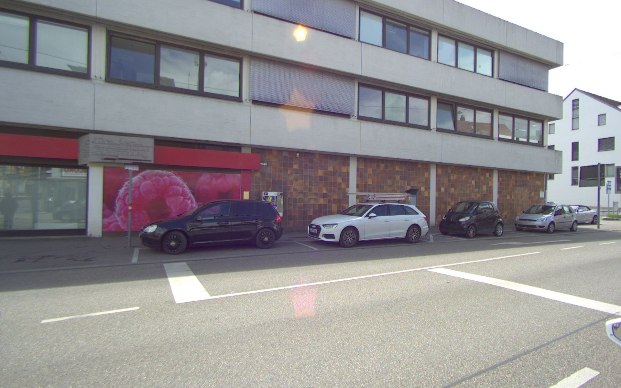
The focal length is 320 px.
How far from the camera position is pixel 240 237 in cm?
939

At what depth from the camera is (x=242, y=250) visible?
9.14m

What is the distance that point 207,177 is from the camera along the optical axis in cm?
1274

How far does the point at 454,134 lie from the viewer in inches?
699

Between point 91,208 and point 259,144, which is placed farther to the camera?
point 259,144

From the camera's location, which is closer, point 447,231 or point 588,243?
point 588,243

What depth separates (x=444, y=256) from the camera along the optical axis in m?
8.45

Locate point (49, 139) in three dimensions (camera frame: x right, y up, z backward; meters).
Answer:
(-8.50, 1.77, -10.29)

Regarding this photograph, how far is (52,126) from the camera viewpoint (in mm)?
10557

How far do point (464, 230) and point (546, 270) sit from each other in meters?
7.00

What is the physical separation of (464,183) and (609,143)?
35405 mm

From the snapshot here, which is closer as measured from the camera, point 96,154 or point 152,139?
point 96,154

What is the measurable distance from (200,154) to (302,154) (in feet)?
14.6

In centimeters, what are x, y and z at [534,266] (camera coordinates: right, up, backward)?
(493, -151, -709)

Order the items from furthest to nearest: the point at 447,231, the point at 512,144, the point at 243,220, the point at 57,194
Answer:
the point at 512,144
the point at 447,231
the point at 57,194
the point at 243,220

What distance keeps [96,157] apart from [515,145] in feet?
73.0

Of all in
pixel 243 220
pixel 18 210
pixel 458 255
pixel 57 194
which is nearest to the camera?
pixel 18 210

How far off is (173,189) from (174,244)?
13.8 feet

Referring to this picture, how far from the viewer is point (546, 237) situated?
43.2 feet

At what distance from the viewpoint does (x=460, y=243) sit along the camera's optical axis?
11319mm

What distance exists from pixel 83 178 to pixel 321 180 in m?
9.22

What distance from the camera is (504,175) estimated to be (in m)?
20.5

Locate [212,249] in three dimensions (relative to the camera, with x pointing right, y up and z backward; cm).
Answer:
(-287, -145, -911)
